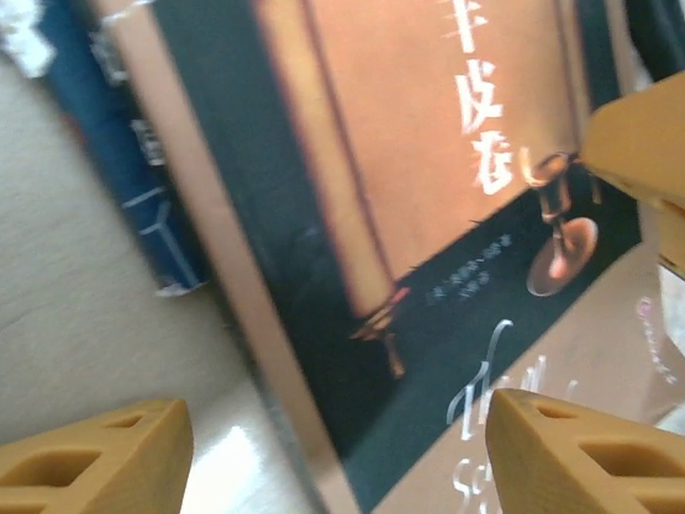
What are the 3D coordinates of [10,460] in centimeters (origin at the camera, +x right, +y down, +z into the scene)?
(-4.8, 2.9, 6.9)

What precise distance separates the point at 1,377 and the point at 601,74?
0.552ft

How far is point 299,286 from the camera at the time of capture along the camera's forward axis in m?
0.090

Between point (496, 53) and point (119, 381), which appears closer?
point (119, 381)

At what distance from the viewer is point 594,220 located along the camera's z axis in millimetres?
151

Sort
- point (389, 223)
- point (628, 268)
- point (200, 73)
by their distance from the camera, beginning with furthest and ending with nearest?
point (628, 268), point (389, 223), point (200, 73)

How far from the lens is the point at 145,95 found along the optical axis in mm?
71

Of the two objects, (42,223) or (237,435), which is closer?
(42,223)

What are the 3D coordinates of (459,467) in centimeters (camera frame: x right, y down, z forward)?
(3.0, 5.5, 12.7)

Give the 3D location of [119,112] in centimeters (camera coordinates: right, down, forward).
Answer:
(-3.8, -2.5, 8.0)

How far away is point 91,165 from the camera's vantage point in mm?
85

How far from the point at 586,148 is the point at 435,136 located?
5.1cm

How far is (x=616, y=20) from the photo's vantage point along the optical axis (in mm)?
146

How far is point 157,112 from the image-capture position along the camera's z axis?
0.237 ft

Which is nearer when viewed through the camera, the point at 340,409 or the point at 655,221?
the point at 340,409

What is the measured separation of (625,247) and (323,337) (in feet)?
0.403

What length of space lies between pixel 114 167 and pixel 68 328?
3.0 cm

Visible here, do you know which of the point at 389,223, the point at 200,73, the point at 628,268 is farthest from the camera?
the point at 628,268

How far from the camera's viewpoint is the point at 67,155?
0.272ft

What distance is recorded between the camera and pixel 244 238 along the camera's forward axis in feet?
0.270

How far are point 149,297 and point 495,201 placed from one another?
8.3 centimetres

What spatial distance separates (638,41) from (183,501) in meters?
0.257

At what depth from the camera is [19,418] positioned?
8.0 cm
